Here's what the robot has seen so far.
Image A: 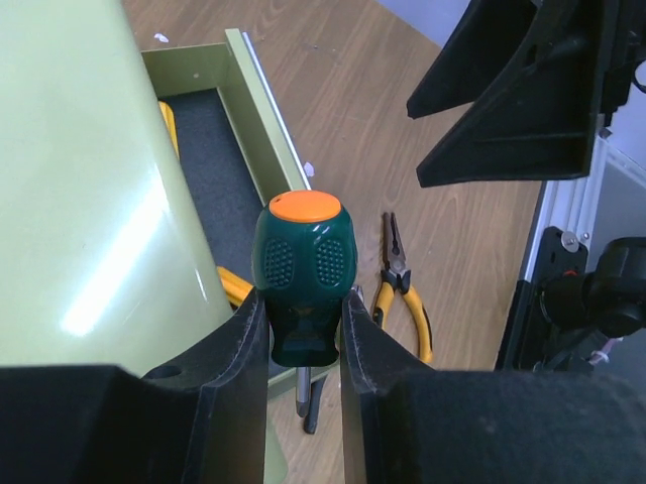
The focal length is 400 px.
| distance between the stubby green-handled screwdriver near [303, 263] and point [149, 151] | 4 inches. |
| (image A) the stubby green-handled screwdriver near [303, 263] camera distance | 5 inches. |
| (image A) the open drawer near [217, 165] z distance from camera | 12 inches. |
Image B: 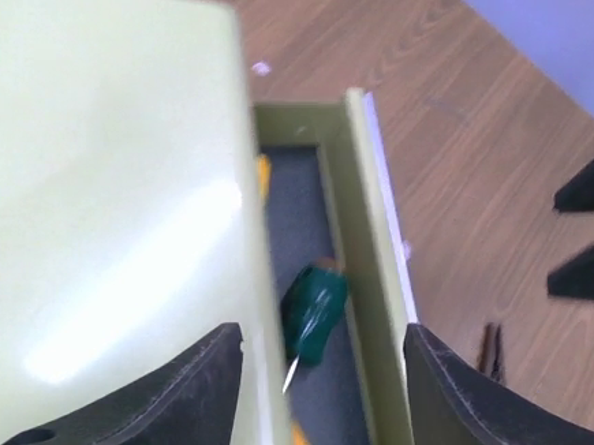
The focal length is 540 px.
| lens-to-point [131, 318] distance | 8 inches. |
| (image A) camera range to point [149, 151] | 7 inches. |
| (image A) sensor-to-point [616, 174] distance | 23 inches. |
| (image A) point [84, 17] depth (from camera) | 7 inches. |
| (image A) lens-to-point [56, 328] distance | 6 inches. |
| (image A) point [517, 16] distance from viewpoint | 9 inches. |
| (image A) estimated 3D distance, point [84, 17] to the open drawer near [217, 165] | 5 inches. |
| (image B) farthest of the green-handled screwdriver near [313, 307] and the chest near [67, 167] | The green-handled screwdriver. |
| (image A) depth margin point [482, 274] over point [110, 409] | 17 inches. |
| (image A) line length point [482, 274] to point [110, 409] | 19 inches. |
